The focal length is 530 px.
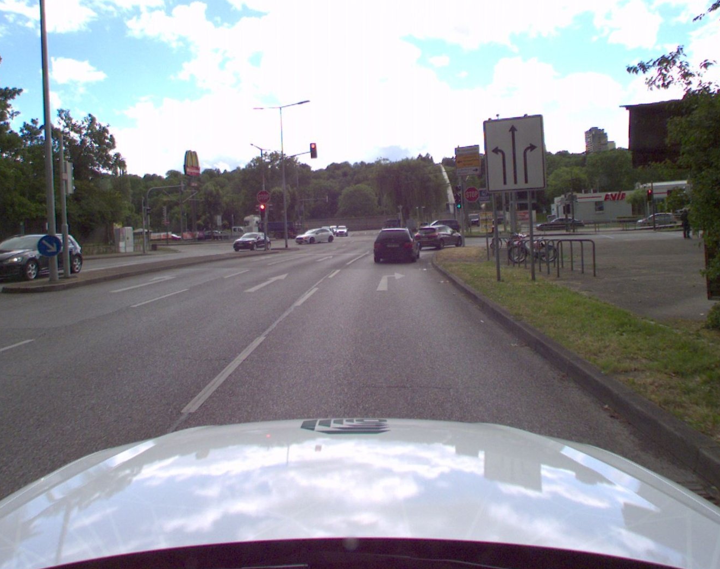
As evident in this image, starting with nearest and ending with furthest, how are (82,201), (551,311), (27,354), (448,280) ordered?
(27,354) → (551,311) → (448,280) → (82,201)

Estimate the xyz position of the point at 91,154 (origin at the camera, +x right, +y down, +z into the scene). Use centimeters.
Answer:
(-1959, -934, 3646)

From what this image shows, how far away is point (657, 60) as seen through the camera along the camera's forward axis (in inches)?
232

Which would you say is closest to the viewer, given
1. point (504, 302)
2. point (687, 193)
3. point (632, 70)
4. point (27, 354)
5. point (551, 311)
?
point (687, 193)

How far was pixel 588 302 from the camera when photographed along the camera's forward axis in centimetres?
838

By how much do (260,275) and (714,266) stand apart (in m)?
12.4

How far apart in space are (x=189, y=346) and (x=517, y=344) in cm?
412

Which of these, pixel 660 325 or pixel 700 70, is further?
pixel 660 325

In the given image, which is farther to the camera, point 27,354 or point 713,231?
point 27,354

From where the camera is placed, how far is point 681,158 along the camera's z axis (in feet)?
19.3

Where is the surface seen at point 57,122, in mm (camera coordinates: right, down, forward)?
(-21992, -11589, 36136)

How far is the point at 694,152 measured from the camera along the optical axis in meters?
5.71

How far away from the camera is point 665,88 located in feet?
20.2

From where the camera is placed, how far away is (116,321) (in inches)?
337

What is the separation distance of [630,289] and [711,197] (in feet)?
15.3

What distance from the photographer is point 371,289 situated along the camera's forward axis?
40.1 feet

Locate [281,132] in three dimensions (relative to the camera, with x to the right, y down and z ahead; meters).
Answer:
(-6.32, -11.91, 40.28)

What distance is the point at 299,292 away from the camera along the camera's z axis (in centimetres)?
1203

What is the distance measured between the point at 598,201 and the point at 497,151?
7422 cm

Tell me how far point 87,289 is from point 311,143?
74.5ft

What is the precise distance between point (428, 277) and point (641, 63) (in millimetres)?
9390

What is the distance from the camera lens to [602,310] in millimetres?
7746

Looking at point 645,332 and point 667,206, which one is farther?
point 645,332
